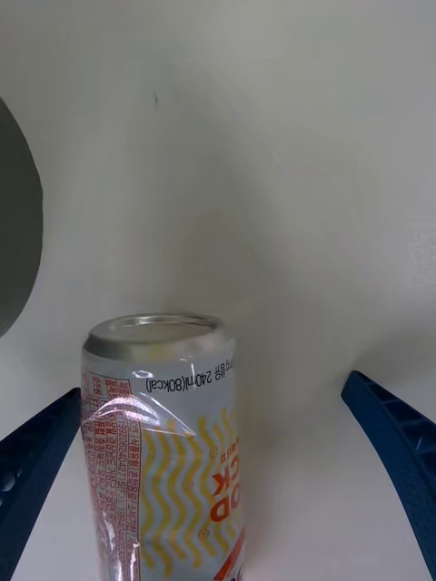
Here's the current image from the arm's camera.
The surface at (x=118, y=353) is 4.9 cm above the table.
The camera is 13.9 cm above the table.
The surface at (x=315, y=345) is 0.0 cm above the table.
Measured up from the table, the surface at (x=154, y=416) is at 4.8 cm.
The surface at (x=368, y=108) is 0.0 cm above the table.
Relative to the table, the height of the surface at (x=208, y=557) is 4.1 cm.
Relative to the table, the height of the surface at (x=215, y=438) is 3.9 cm.
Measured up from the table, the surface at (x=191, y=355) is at 4.3 cm.
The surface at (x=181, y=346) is 4.2 cm above the table.
